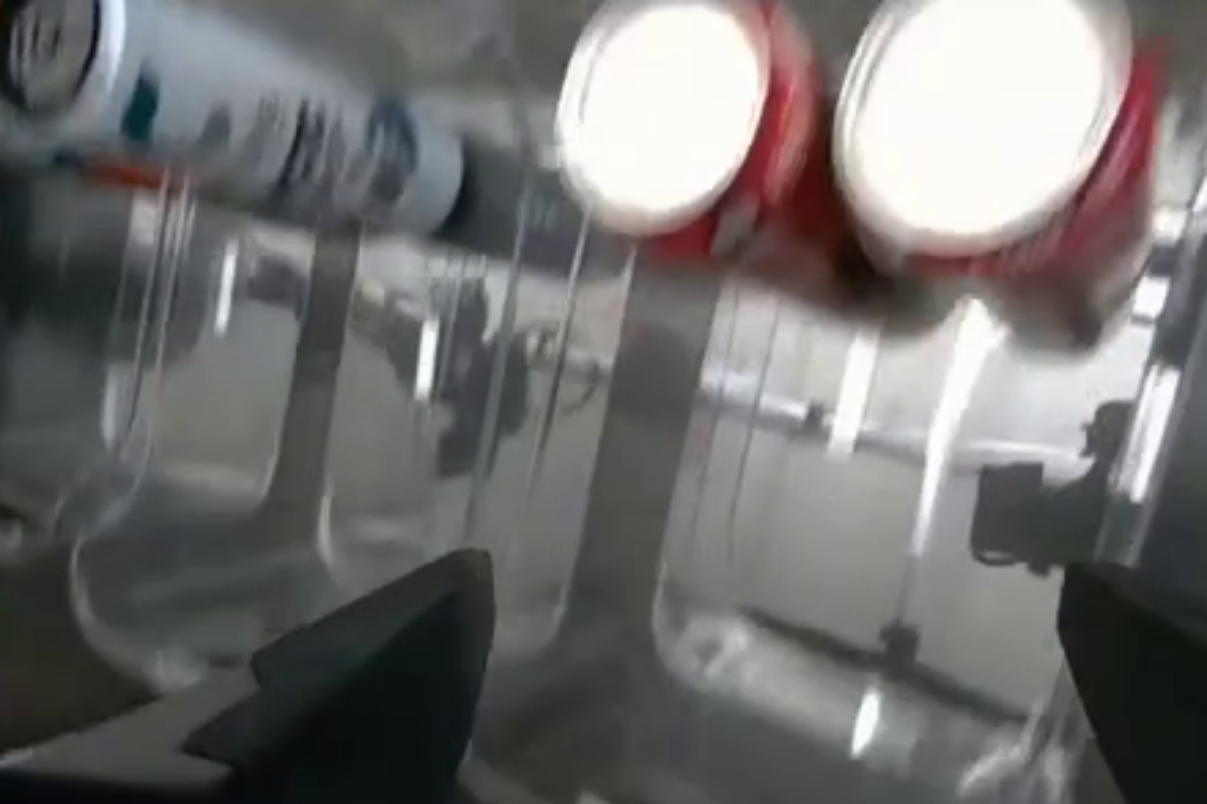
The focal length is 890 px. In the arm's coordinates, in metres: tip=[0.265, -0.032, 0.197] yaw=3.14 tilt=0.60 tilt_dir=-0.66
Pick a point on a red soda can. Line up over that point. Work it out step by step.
Red soda can: pixel (999, 102)
Going straight down, the gripper lands at: (1027, 478)
Gap right in the picture ≈ 0.014 m (measured parallel to the ground, though from here the point appears left of the landing spot)
Gap up in the picture ≈ 0.077 m
Picture right, in the arm's axes = (cos(yaw), sin(yaw)) = (cos(3.14), sin(3.14)) = (-1.000, 0.002)
Picture up, in the arm's axes = (-sin(yaw), cos(yaw)) = (-0.002, -1.000)
Move = gap right · picture right + gap up · picture up = 0.014 · (-1.000, 0.002) + 0.077 · (-0.002, -1.000) = (-0.014, -0.077) m
New position = tip + move = (0.265, -0.032) + (-0.014, -0.077) = (0.251, -0.109) m
Distance to move = √((-0.014)² + (-0.077)²) = 0.078 m
Lined up already (within 0.02 m)? 0.078 ≥ 0.02, so no
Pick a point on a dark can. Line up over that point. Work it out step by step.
Dark can: pixel (146, 86)
Going straight down, the gripper lands at: (1027, 478)
Gap right in the picture ≈ -0.225 m
Gap up in the picture ≈ 0.118 m
Picture right, in the arm's axes = (cos(yaw), sin(yaw)) = (cos(3.14), sin(3.14)) = (-1.000, 0.002)
Picture up, in the arm's axes = (-sin(yaw), cos(yaw)) = (-0.002, -1.000)
Move = gap right · picture right + gap up · picture up = -0.225 · (-1.000, 0.002) + 0.118 · (-0.002, -1.000) = (0.225, -0.118) m
New position = tip + move = (0.265, -0.032) + (0.225, -0.118) = (0.490, -0.150) m
Distance to move = √(0.225² + (-0.118)²) = 0.254 m
Lined up already (within 0.02 m)? 0.254 ≥ 0.02, so no
